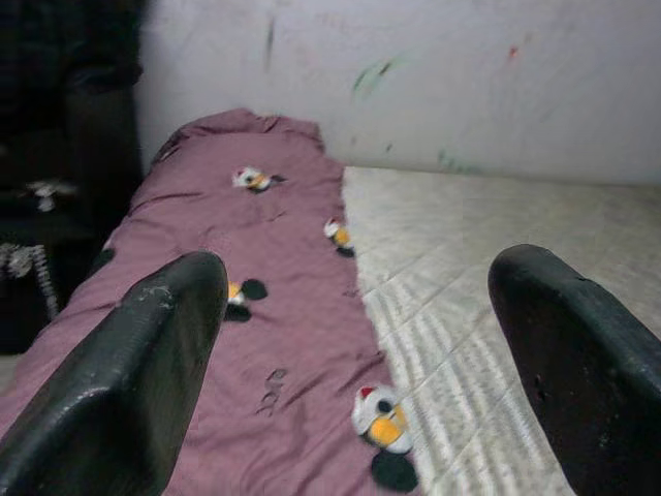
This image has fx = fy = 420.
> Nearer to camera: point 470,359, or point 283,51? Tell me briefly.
Point 470,359, I think.
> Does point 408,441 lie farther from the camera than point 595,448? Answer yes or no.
Yes
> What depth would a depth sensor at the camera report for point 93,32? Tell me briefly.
It's about 83.1 cm away.
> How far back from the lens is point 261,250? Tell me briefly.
About 80.2 cm from the camera.
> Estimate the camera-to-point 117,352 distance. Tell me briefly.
Approximately 6.0 cm.
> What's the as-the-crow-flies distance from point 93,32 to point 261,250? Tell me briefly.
55.2 cm or so.
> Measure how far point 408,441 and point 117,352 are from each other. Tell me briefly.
Roughly 49.8 cm in a straight line.
